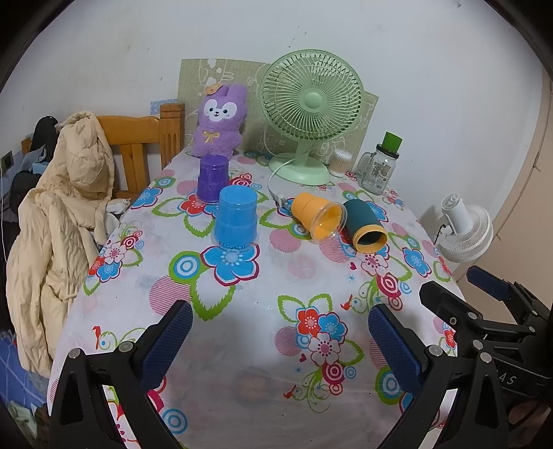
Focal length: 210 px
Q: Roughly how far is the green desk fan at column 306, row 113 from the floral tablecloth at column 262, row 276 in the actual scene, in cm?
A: ~32.1 cm.
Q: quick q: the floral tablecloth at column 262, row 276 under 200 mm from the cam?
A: No.
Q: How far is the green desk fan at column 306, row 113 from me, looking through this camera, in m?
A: ~0.366 m.
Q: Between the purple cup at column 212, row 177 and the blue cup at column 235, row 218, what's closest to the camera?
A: The blue cup.
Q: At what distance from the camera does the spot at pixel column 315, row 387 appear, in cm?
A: ~18.9 cm.
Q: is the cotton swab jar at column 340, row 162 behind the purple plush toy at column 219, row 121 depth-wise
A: Yes.
